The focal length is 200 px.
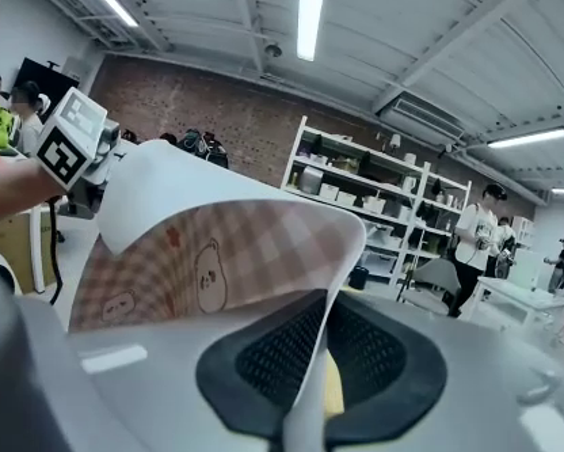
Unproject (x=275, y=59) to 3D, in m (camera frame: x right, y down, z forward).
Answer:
(-0.223, -2.528, 2.546)

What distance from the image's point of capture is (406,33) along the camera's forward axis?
45.82 inches

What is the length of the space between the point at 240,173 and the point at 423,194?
296.8cm

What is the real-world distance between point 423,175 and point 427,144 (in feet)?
3.059

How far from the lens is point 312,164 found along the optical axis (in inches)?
101.07

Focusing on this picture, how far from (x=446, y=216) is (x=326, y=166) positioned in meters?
2.465

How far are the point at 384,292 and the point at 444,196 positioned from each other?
1838mm

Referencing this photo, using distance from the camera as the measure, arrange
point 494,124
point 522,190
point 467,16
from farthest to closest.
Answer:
point 522,190, point 494,124, point 467,16

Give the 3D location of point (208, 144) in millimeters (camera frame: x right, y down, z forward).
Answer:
(-850, -867, 2162)

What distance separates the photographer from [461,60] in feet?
3.607

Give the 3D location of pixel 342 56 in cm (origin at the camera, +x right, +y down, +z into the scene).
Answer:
(66.7, -213.3, 194.6)

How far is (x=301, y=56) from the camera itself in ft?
5.706

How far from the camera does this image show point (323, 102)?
2.796m

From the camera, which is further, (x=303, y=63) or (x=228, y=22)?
(x=303, y=63)

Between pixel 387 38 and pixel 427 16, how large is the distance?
53.3cm

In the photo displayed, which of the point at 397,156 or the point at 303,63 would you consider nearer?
the point at 303,63

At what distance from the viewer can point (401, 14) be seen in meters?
0.976

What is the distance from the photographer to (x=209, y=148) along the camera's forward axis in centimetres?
213.7

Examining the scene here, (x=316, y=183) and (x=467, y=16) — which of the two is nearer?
(x=467, y=16)

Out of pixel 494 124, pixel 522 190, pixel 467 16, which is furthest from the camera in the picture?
pixel 522 190

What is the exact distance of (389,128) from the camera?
9.202ft

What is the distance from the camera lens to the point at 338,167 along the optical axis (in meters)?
2.614

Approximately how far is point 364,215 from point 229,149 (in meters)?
2.345
